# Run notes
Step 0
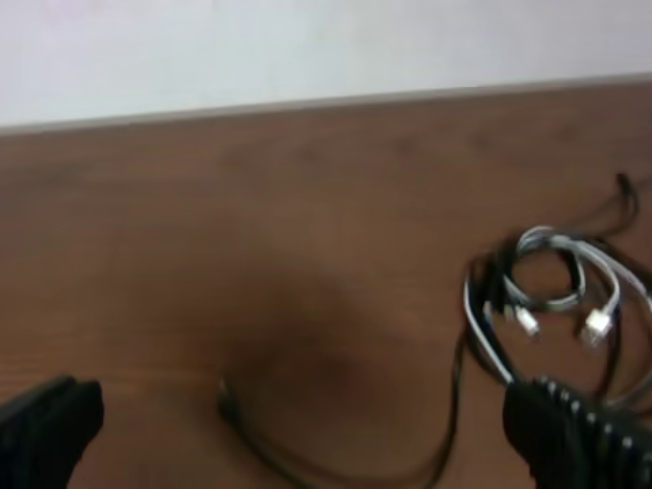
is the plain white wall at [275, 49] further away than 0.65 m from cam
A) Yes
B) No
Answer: B
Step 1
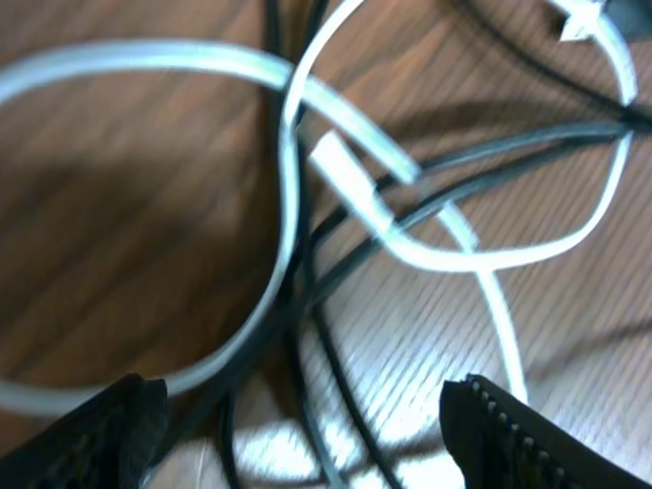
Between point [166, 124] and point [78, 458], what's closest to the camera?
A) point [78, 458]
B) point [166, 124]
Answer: A
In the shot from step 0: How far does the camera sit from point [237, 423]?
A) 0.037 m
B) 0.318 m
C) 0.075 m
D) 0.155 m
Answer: B
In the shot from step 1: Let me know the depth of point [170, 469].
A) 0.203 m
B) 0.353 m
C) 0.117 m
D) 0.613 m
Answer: C
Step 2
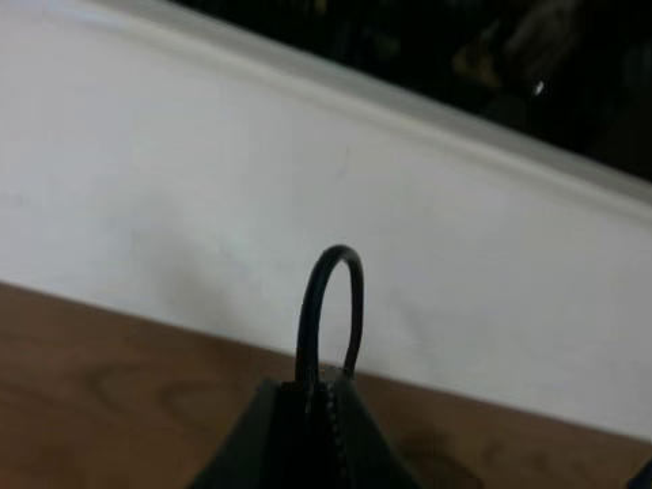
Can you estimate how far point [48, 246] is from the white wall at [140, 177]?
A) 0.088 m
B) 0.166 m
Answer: B
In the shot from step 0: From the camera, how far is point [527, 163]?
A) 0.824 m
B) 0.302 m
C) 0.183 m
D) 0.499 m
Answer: D
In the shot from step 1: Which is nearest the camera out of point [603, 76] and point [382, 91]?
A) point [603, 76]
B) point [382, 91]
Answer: B
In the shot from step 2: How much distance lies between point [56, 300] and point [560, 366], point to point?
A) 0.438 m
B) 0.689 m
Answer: B
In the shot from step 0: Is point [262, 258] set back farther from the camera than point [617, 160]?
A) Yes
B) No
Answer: B
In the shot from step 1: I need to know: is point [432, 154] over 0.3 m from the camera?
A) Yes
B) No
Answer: B
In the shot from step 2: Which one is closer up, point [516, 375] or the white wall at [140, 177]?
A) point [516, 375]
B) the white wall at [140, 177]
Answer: B
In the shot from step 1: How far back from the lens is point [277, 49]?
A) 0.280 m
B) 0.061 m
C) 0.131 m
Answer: C
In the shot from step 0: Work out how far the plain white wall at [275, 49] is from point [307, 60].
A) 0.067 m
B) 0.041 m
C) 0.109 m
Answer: B
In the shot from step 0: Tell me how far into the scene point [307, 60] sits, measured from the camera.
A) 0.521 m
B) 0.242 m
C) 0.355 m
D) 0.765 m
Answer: A
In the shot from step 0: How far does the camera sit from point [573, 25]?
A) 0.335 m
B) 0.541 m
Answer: B
